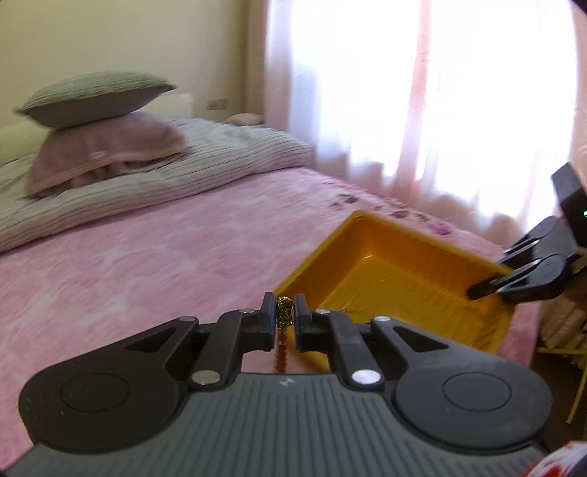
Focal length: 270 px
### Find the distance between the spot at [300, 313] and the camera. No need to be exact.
Relative to the camera, the spot at [300, 313] sits at a depth of 4 in.

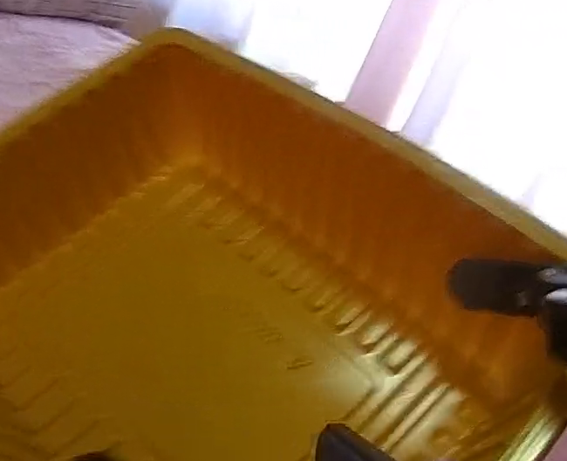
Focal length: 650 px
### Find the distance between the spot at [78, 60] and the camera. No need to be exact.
Relative to the camera, the spot at [78, 60] sits at a depth of 29 in.

